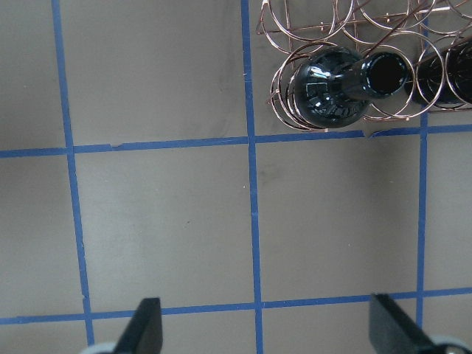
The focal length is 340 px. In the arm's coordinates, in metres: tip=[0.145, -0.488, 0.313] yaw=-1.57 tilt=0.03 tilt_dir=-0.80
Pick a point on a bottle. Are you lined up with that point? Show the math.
Bottle: at (336, 84)
Where the gripper would land: (242, 202)
Gap right in the image: about 0.070 m
Gap up in the image: about 0.123 m
Image right, in the arm's axes = (cos(yaw), sin(yaw)) = (cos(-1.57), sin(-1.57)) = (0.001, -1.000)
Image up, in the arm's axes = (-sin(yaw), cos(yaw)) = (1.000, 0.001)
Move = gap right * image right + gap up * image up = 0.070 * (0.001, -1.000) + 0.123 * (1.000, 0.001) = (0.123, -0.070) m
Target = tip + move = (0.145, -0.488) + (0.123, -0.070) = (0.268, -0.558) m
Length of the move = sqrt(0.123^2 + (-0.070)^2) = 0.142 m
Lined up (within 0.02 m)? 0.142 >= 0.02, so no
